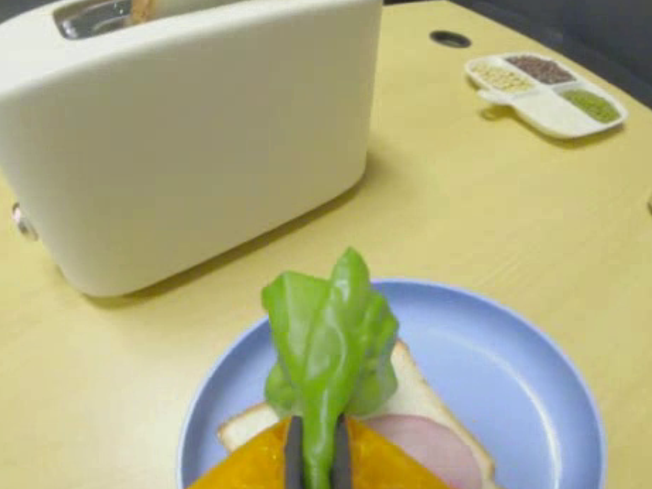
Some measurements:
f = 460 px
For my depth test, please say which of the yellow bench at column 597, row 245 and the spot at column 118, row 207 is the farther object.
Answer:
The yellow bench at column 597, row 245.
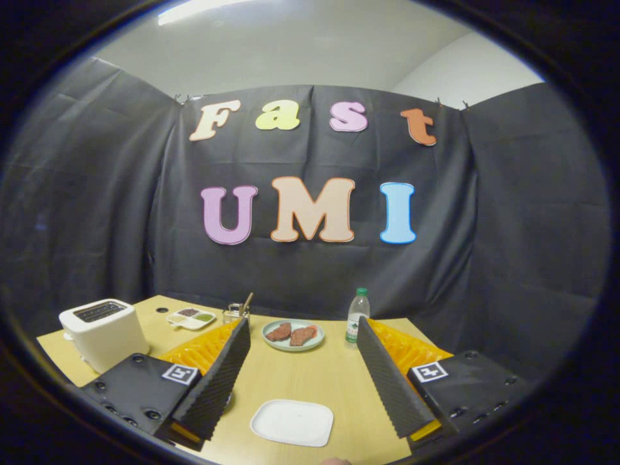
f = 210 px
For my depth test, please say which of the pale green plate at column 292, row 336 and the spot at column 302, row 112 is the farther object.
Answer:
The spot at column 302, row 112.
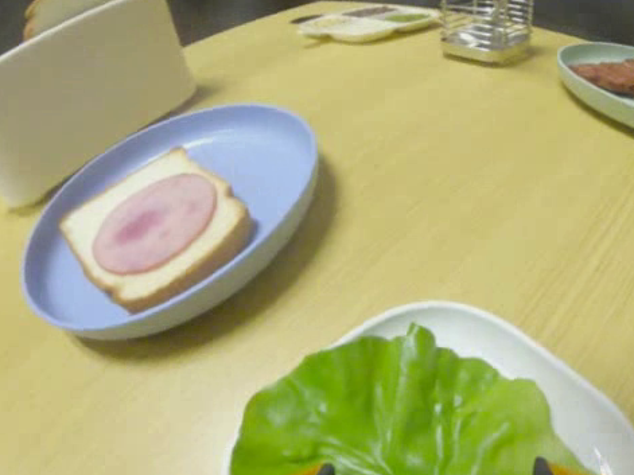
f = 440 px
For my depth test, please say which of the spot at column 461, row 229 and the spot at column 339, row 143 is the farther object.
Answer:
The spot at column 339, row 143.
